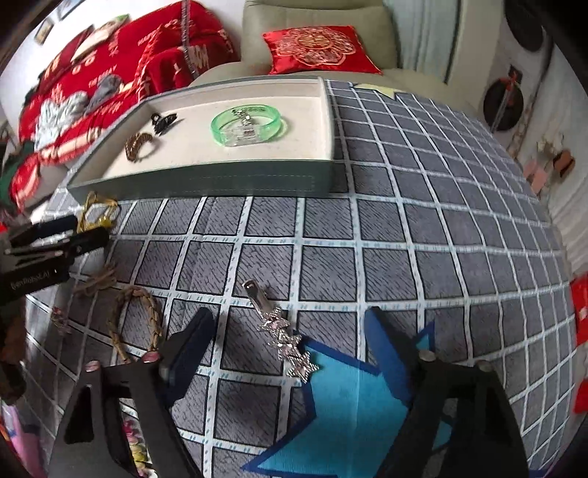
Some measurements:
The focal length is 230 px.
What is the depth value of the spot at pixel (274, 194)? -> Roughly 6.5in from the viewpoint.
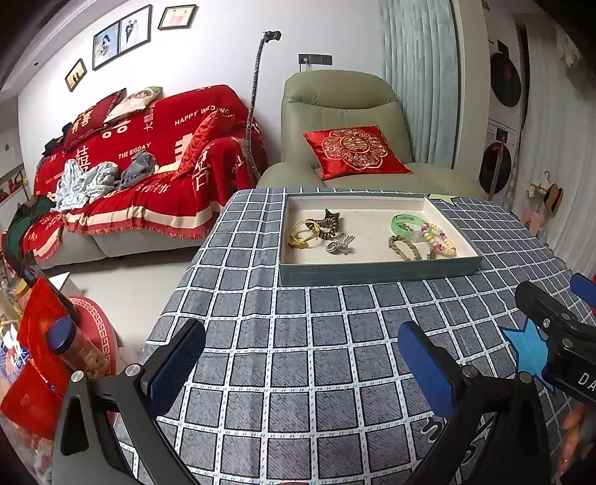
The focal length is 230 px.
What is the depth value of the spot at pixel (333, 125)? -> Roughly 43.5in from the viewpoint.
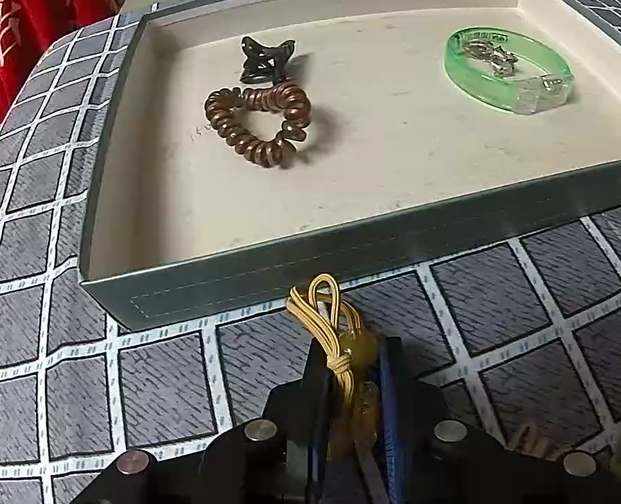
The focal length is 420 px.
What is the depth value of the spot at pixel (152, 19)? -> Roughly 9.1in from the viewpoint.
